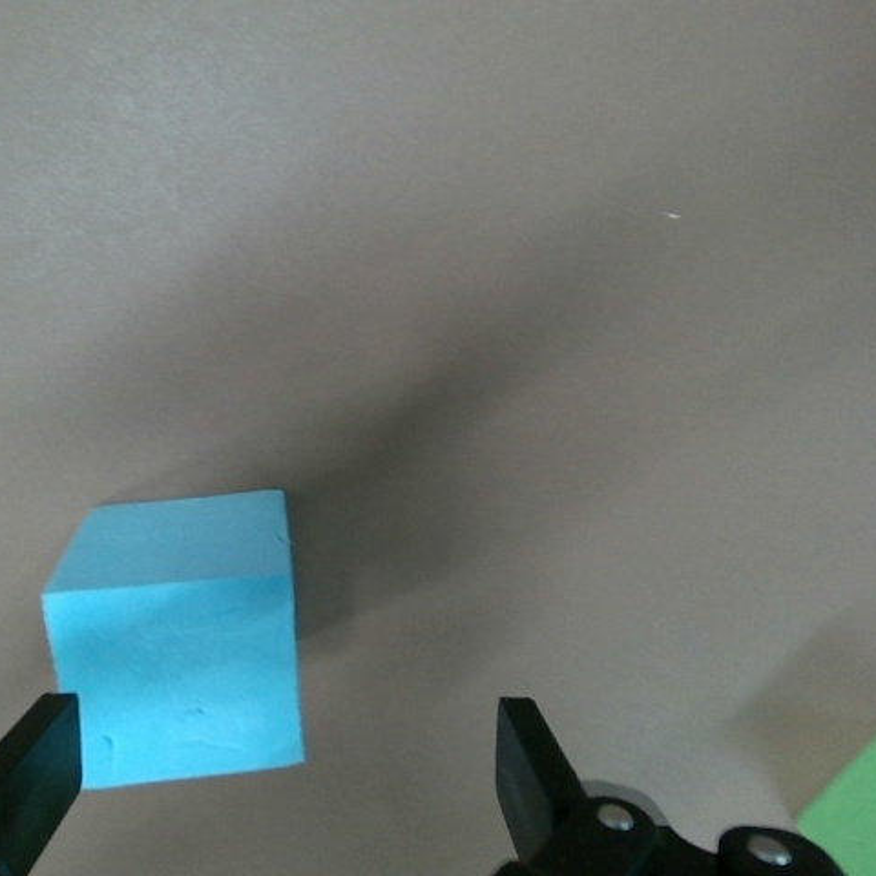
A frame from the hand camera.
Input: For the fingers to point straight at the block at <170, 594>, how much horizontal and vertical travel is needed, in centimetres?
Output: left: 3.0, up: 2.5
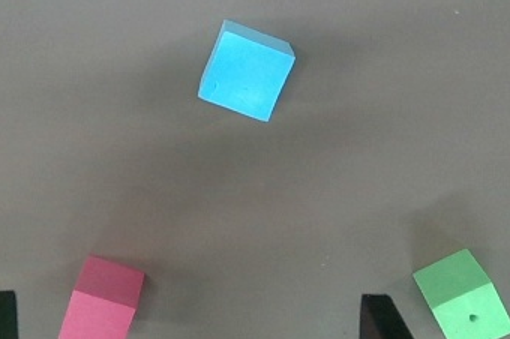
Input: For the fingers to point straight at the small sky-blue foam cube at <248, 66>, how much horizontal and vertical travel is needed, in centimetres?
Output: right: 2.6, up: 5.2
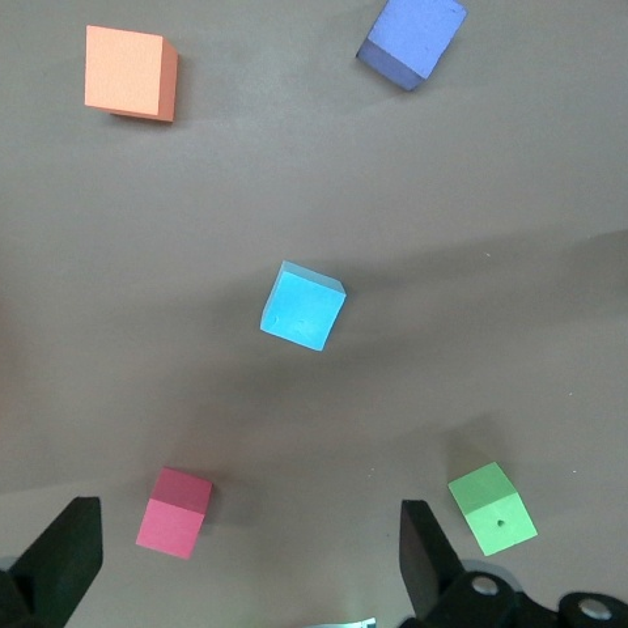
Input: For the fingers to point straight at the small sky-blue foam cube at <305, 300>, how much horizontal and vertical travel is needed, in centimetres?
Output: right: 2.8, up: 5.4
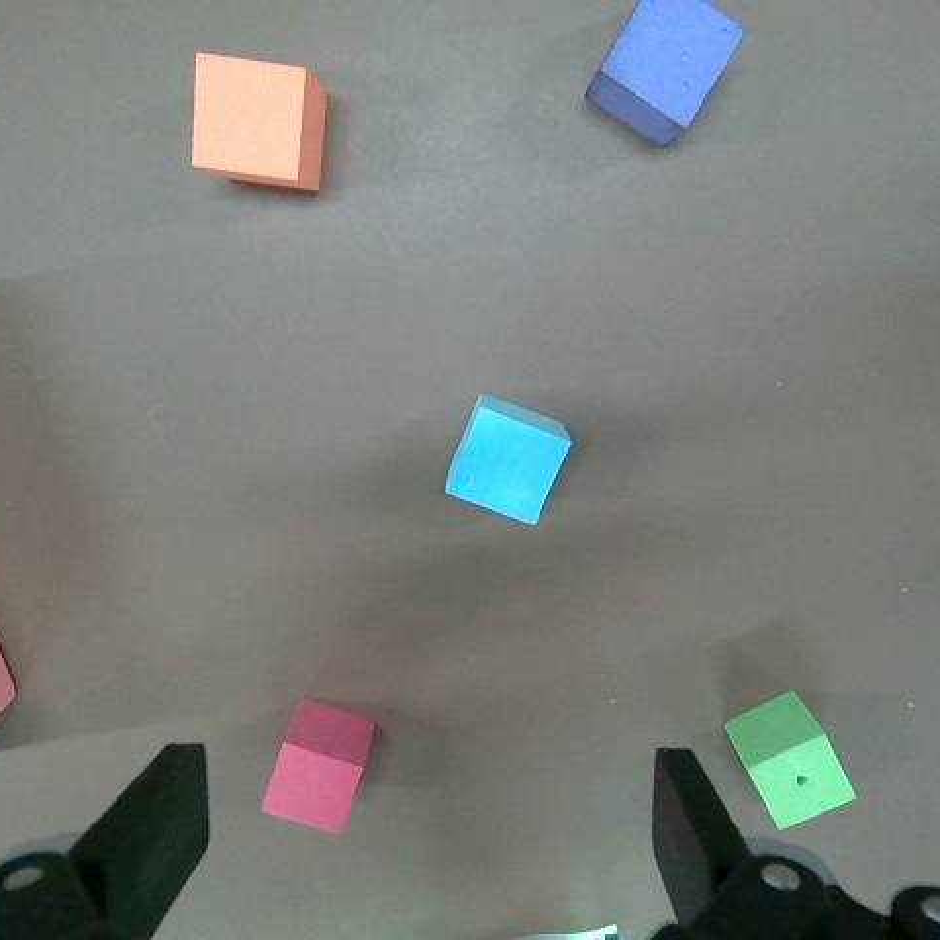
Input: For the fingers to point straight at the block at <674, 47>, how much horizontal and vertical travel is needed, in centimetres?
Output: right: 11.5, up: 27.5
